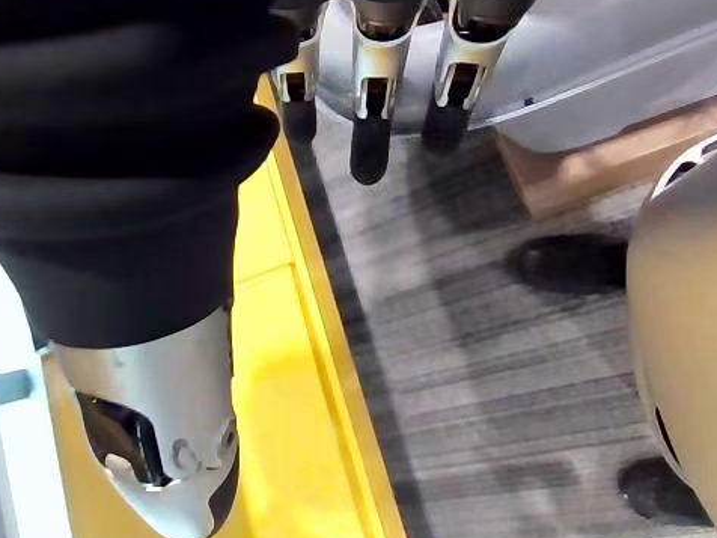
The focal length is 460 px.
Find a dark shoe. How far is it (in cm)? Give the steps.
Location: (564, 264)
Endpoints: (567, 235), (567, 293)
Span in pixels = 293 - 235 = 58 px
Physical span ≈ 6.6 cm
Depth = focal length * physical span / span in pixels = 460 * 6.6 / 58 = 52.3 cm
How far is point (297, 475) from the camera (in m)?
0.45
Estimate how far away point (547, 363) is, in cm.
54.5
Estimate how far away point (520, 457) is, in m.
0.55
